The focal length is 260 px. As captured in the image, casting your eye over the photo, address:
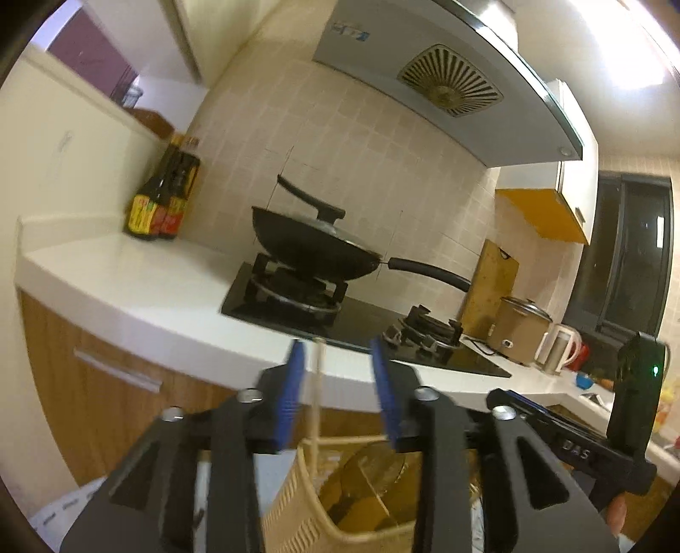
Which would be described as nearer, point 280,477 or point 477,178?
point 280,477

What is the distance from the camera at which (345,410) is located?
0.32 m

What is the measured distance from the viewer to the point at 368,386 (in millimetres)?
324

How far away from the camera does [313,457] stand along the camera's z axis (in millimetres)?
124

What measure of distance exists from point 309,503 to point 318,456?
38 millimetres

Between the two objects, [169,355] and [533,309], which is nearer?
[169,355]

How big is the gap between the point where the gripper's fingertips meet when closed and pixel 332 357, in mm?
236

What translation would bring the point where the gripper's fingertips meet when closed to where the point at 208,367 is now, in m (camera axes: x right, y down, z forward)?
(-0.149, 0.062, 0.127)

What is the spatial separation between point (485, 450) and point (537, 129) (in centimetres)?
99.2

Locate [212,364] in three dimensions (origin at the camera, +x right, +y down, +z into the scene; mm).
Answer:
(-143, 92, 258)

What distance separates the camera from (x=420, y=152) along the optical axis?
901mm

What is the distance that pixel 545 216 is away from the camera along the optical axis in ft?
3.19

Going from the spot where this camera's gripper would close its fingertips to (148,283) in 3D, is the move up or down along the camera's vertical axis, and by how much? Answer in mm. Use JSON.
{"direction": "up", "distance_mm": 32}

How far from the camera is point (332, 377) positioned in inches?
12.02

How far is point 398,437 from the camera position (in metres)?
0.07

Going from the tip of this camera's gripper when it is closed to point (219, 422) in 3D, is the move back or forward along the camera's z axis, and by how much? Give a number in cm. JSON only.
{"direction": "back", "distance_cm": 6.6}

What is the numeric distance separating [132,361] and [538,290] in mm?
1672

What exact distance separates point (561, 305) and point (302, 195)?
5.081 ft

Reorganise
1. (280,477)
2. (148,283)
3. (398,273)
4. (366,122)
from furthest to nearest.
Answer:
(398,273) > (366,122) > (148,283) > (280,477)

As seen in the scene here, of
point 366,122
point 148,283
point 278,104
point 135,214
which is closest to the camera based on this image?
point 148,283

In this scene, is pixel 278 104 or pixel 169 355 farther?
pixel 278 104

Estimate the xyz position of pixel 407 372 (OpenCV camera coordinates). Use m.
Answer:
(0.027, 0.036, 0.097)

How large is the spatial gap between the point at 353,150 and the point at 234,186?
0.42m

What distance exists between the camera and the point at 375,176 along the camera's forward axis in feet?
2.88

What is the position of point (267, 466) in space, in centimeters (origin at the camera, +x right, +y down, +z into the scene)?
(-8.3, 21.3, 23.7)

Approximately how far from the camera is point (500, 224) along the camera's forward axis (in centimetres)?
109.0

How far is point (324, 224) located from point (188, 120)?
0.62 meters
